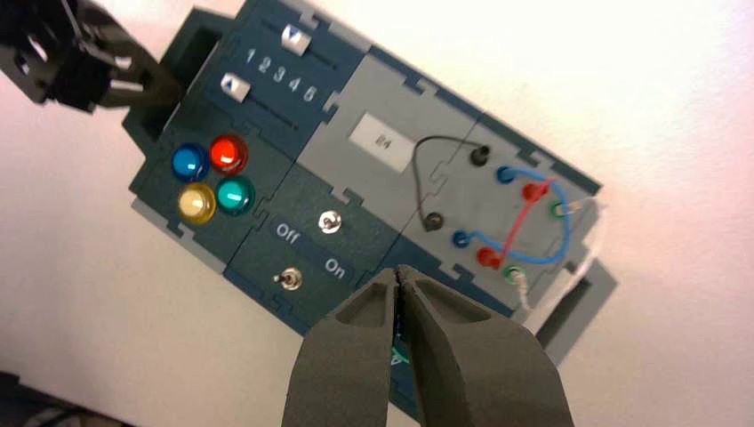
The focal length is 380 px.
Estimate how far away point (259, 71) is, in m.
0.30
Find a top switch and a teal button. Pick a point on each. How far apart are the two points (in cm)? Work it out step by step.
Top switch: pixel (294, 39), depth ≈ 28.6 cm
Teal button: pixel (234, 189), depth ≈ 29.5 cm
Gap in the image plane ≈ 12.3 cm
Depth gap = 29.5 − 28.6 = 0.9 cm
Straight-line distance = √(gap in the image plane² + depth gap²) = √(12.3² + 0.9²) = 12.3 cm
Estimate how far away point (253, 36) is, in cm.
30.4
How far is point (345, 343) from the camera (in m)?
0.08
